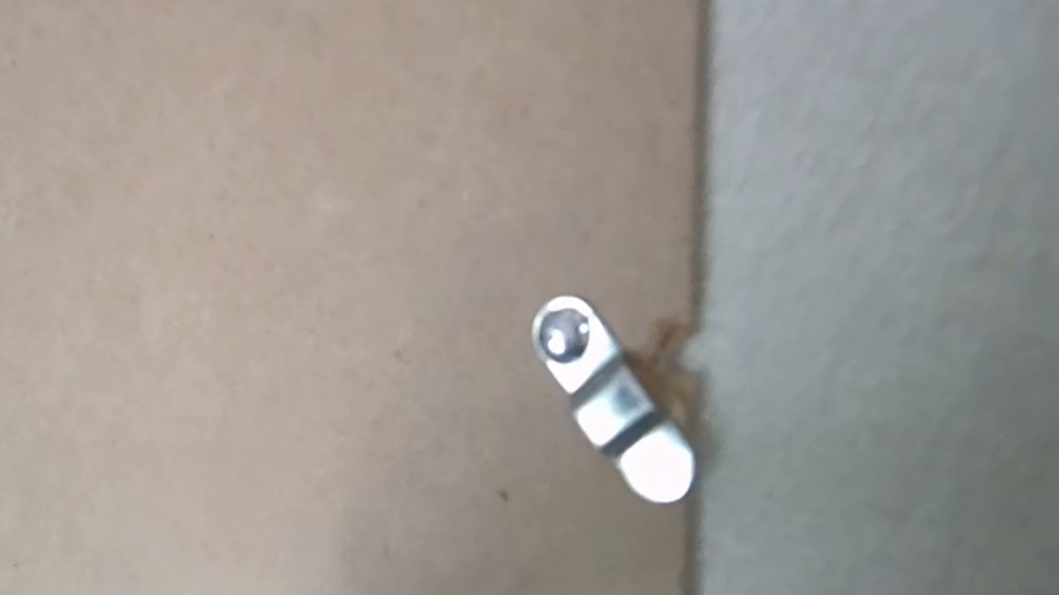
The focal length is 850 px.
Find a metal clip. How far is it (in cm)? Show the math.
Position in the image: (620, 418)
Edge pixels: (544, 307), (680, 499)
Apparent size = sqrt((680 - 544)^2 + (499 - 307)^2) = 235 px
True size ≈ 2.4 cm
Distance from the camera = focal length * true size / apparent size = 850 * 2.4 / 235 = 8.7 cm
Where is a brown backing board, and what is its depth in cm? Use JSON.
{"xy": [128, 11], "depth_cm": 11.5}
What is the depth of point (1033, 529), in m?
0.076
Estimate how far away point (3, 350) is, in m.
0.143
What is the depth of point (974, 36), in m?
0.071
